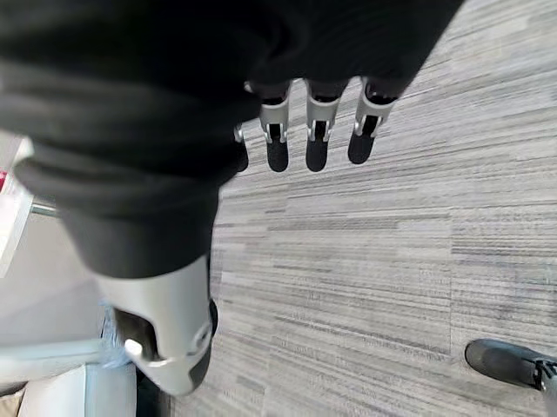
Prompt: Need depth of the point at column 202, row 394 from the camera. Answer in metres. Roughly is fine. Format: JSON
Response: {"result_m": 0.92}

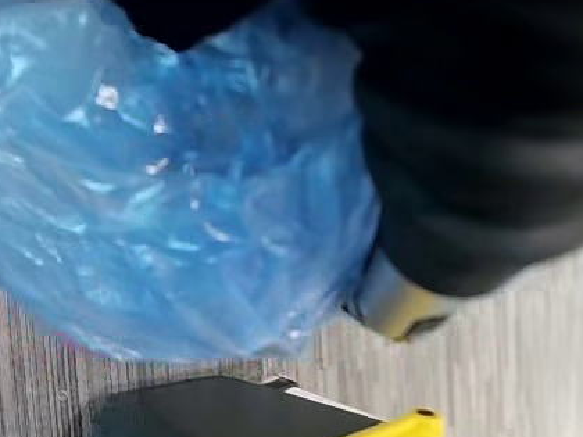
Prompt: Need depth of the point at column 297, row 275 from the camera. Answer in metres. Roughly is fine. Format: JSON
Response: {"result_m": 0.10}

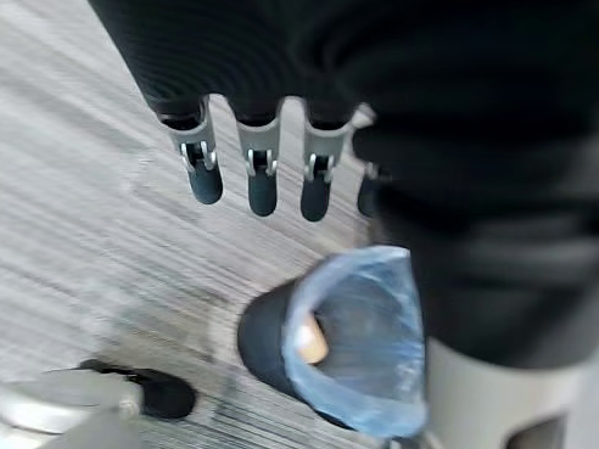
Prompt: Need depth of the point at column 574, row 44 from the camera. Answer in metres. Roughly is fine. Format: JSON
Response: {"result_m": 0.04}

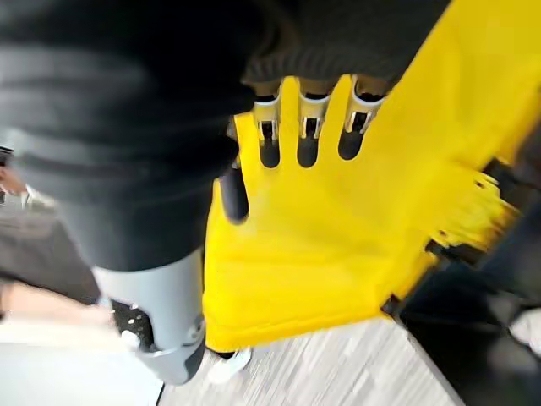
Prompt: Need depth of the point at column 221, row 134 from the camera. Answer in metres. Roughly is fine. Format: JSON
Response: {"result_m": 0.06}

